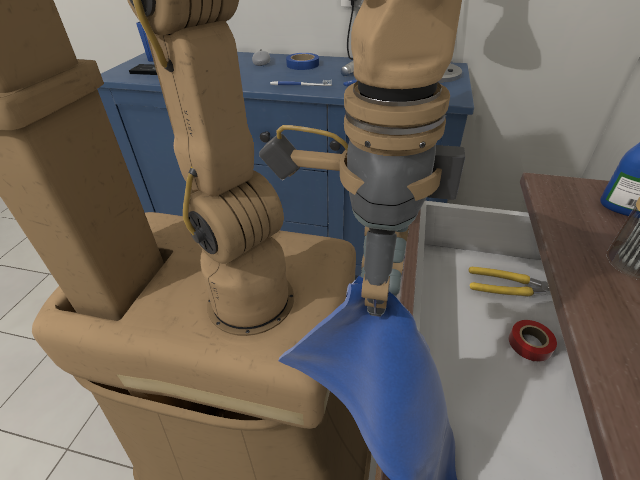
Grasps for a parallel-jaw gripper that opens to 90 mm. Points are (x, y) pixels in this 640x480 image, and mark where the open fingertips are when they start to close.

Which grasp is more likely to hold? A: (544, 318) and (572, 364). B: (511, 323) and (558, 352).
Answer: B

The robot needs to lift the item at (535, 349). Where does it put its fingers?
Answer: [[503, 327], [559, 358]]

